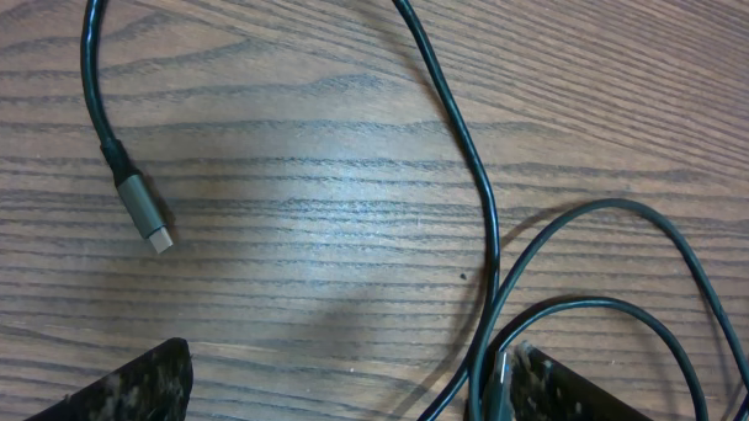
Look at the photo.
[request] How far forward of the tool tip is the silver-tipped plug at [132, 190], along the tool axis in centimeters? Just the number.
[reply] 5.9
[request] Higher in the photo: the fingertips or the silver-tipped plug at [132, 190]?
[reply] the silver-tipped plug at [132, 190]
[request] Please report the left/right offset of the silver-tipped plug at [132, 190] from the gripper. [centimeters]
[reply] left: 7.8
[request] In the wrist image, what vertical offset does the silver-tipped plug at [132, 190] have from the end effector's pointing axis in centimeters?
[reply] up: 2.1
